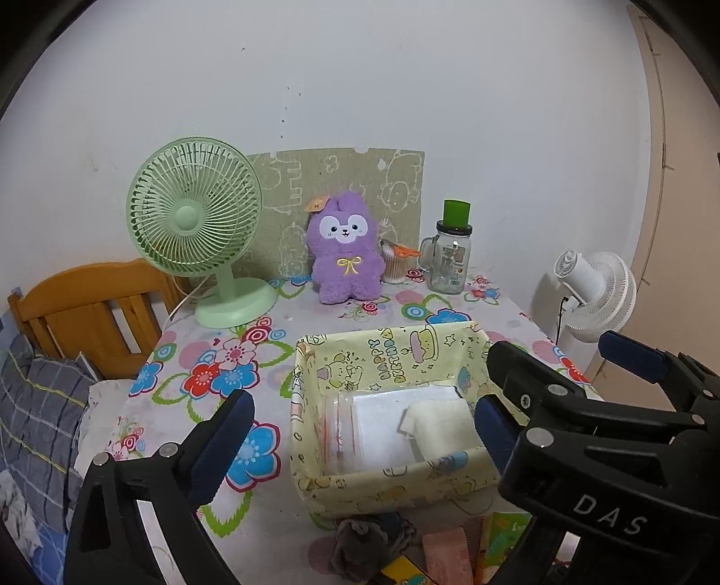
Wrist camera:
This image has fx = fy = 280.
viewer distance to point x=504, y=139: 519 mm
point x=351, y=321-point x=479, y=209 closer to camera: point x=351, y=321
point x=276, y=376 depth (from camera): 357 mm
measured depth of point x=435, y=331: 287 mm
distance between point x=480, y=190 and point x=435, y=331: 489 mm
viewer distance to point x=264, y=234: 564 mm
